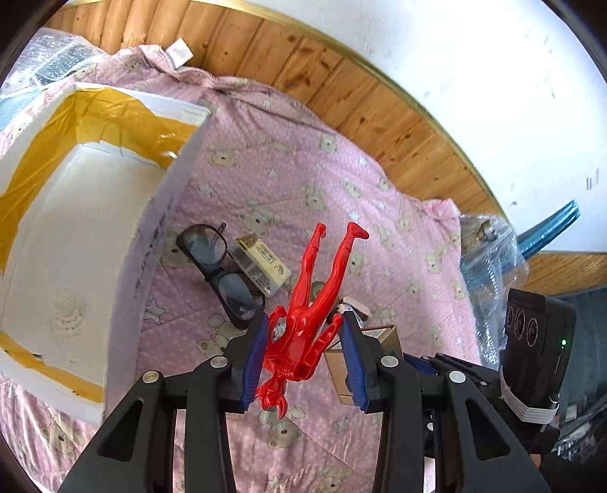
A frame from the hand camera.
Point (194, 289) — depth in inches? Answer: Estimated at 9.8 inches.
Point (113, 190) — depth in inches? Answer: Estimated at 9.0 inches.
Point (369, 177) — depth in inches? Answer: Estimated at 20.6 inches.
Point (192, 174) — depth in inches? Answer: Estimated at 12.1 inches.
Point (442, 421) — depth in inches? Answer: Estimated at 2.1 inches.
Point (141, 143) — depth in inches? Answer: Estimated at 9.3 inches.
